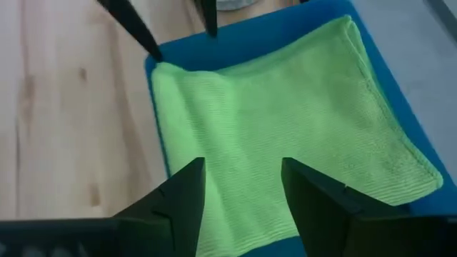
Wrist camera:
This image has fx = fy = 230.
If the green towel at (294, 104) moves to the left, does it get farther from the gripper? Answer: No
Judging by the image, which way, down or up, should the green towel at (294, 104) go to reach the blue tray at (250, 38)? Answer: Up
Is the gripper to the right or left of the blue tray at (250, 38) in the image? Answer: Left
